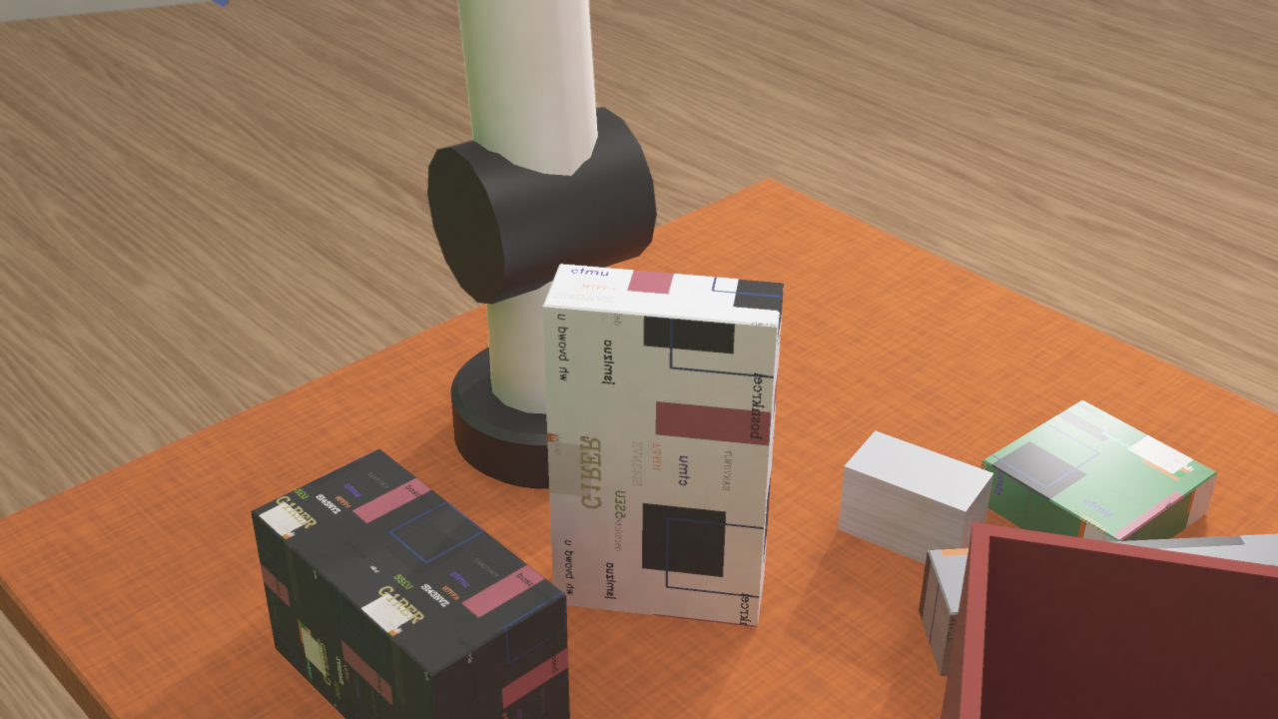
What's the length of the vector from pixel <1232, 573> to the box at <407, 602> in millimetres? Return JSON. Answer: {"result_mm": 309}
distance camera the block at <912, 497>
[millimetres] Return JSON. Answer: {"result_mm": 714}
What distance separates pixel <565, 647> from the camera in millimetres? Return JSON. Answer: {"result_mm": 607}
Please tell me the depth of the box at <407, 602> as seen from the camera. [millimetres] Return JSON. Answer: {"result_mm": 587}
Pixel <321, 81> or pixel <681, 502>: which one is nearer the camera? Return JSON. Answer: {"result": "pixel <681, 502>"}
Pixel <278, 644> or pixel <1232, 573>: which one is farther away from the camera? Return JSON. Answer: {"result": "pixel <278, 644>"}
